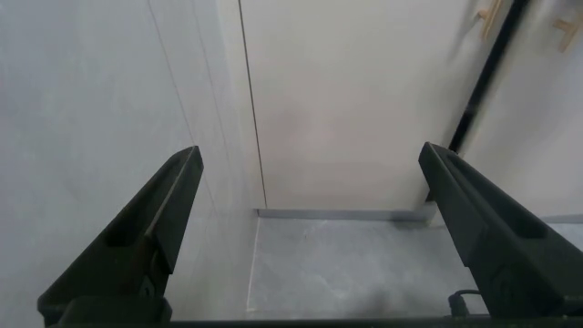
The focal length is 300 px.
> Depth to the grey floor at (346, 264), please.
733 millimetres
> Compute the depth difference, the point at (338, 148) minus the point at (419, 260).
-148 millimetres
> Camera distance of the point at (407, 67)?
475 millimetres
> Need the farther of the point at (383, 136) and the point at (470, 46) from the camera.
the point at (383, 136)
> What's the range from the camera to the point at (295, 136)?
570 millimetres
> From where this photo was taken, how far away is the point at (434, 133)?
571 millimetres
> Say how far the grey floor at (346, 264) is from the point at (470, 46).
528 millimetres
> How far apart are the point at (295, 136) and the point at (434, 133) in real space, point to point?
267 millimetres
